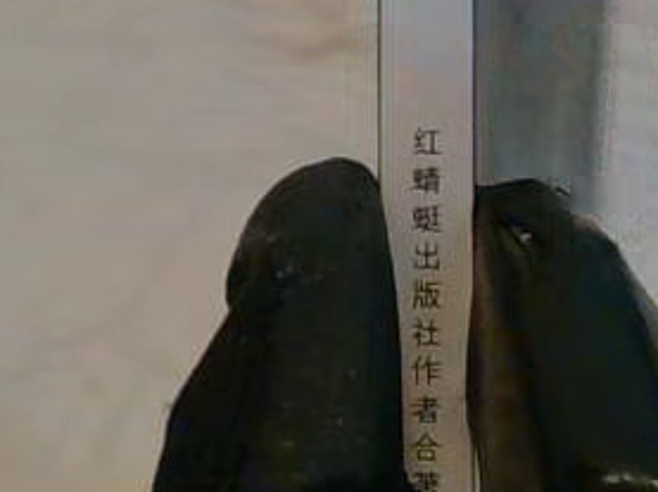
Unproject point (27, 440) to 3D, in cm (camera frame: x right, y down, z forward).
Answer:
(-9.7, 6.2, 32.5)

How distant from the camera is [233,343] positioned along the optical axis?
0.074 m

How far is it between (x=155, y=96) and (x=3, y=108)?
0.255ft

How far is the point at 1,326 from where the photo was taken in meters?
0.366

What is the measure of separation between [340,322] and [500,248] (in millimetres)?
17

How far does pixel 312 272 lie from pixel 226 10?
46.0cm

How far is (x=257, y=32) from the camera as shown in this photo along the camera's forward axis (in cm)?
49.4

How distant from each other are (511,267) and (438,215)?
11mm

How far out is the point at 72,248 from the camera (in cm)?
39.3

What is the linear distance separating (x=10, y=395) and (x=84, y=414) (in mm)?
30

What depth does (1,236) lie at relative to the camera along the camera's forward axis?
40.4 cm

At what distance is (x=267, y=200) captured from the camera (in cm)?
8.7

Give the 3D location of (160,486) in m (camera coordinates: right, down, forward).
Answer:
(-0.011, 0.016, 0.068)

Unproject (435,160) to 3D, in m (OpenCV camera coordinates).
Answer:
(0.010, -0.008, 0.086)

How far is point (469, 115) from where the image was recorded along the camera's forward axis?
0.086m

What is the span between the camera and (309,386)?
0.067 meters

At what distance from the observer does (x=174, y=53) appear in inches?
19.38
